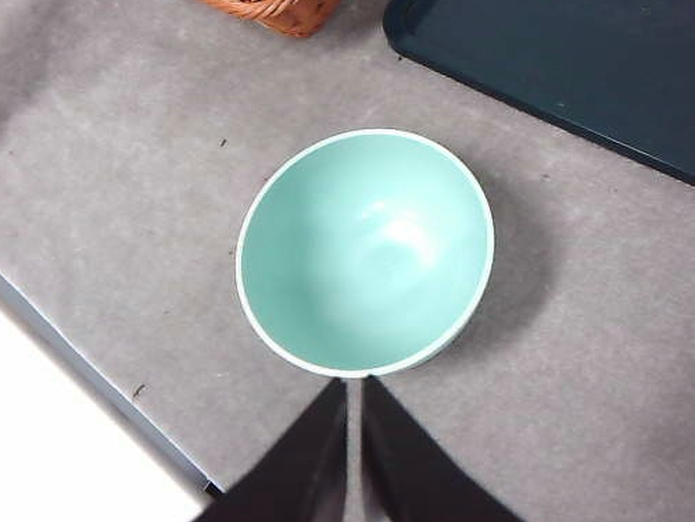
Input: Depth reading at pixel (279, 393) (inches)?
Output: Around 12.9 inches.
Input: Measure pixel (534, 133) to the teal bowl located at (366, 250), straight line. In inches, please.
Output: Approximately 4.3 inches.
